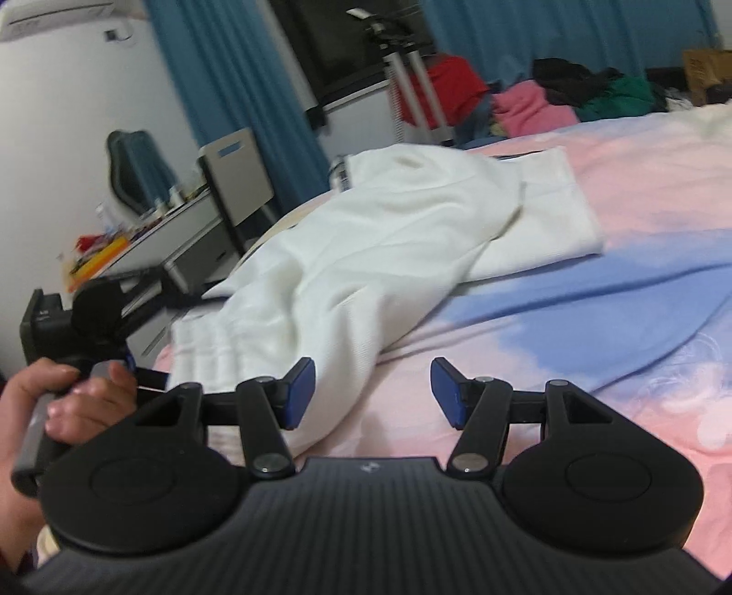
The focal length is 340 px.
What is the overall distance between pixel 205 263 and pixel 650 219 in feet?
6.62

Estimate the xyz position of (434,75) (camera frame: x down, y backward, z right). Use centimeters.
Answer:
(-78.9, -107.3, 23.3)

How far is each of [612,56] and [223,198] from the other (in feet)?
5.83

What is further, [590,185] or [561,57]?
[561,57]

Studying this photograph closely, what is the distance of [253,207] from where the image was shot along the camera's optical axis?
1.42 meters

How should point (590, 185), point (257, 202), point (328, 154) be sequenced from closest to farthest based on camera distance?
point (590, 185), point (257, 202), point (328, 154)

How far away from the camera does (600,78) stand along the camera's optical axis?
2.669ft

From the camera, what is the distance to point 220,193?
124.3 centimetres

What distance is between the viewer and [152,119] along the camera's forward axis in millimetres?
1579

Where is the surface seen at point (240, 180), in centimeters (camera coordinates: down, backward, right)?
(-46.1, -133.9, -56.2)

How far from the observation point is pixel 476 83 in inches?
40.29

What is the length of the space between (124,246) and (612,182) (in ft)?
4.89

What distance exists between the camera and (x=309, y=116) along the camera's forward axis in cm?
167.2

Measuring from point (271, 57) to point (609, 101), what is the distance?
1588 millimetres

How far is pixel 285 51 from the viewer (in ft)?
5.06

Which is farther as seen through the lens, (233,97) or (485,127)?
(233,97)

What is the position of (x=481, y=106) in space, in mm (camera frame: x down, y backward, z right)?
(-710, -1153, 433)

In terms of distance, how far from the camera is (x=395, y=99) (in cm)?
112.2

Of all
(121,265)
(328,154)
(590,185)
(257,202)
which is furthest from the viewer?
(328,154)

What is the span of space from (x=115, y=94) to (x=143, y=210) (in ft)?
2.56

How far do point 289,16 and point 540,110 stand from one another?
1472 mm

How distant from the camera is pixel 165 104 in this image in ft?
5.47

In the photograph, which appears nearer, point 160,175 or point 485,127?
point 485,127
